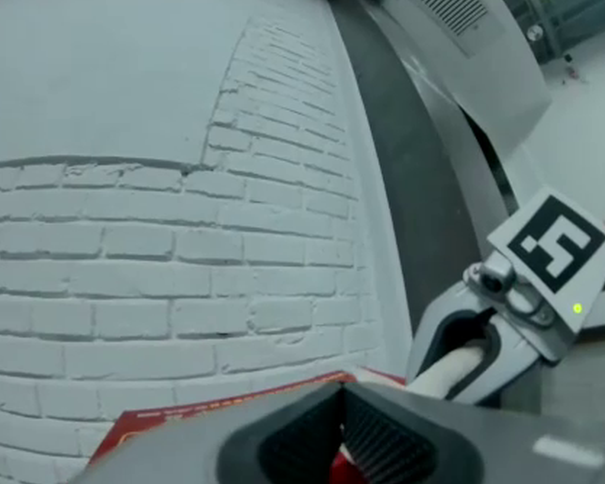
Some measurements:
Prompt: Estimate depth: the point at (x=302, y=316). (Unit: cm)
Response: 39.6 cm.

Prompt: how far away is the point at (x=359, y=207) from the point at (x=174, y=313)
(Unit: cm)
Response: 47.4 cm.

Prompt: is the point at (x=174, y=313) further away than 15 cm from cam
Response: Yep.

Prompt: The point at (x=359, y=207) is how far from the camera in cm?
Response: 56.3 cm.

